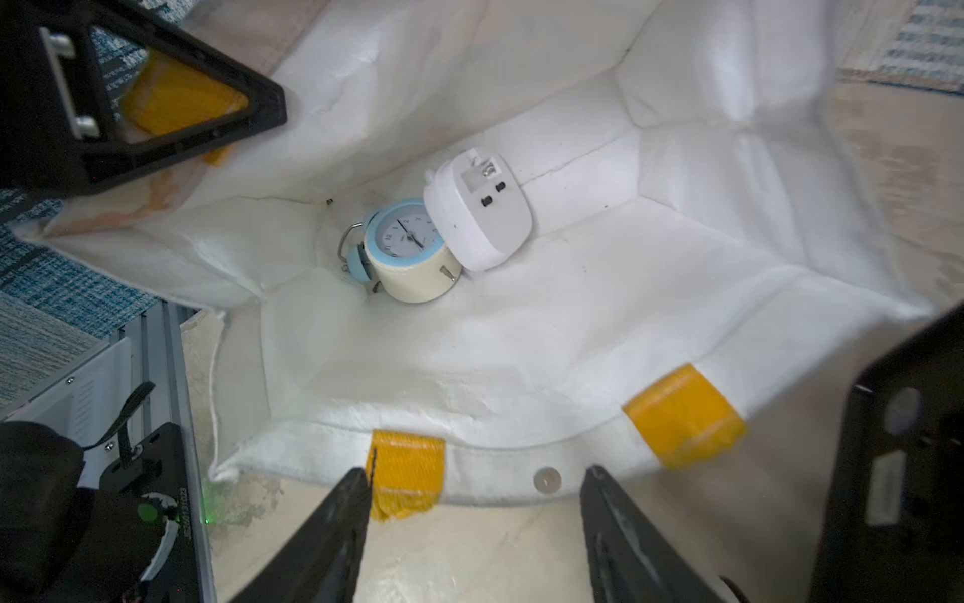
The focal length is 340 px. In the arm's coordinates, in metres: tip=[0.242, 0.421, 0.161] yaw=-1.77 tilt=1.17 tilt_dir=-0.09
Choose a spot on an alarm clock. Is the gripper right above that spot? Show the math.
Alarm clock: pixel (404, 256)
Where the gripper would land: (540, 550)
Gap right in the picture ≈ -0.086 m
Gap up in the picture ≈ 0.190 m
Picture right, in the arm's axes = (cos(yaw), sin(yaw)) = (cos(-1.77), sin(-1.77)) = (-0.198, -0.980)
Picture up, in the arm's axes = (-sin(yaw), cos(yaw)) = (0.980, -0.198)
Move = gap right · picture right + gap up · picture up = -0.086 · (-0.198, -0.980) + 0.190 · (0.980, -0.198) = (0.203, 0.047) m
Goal = tip + move = (0.242, 0.421) + (0.203, 0.047) = (0.445, 0.468) m
Distance to move = √(0.203² + 0.047²) = 0.208 m
Lined up (within 0.02 m)? 0.208 ≥ 0.02, so no
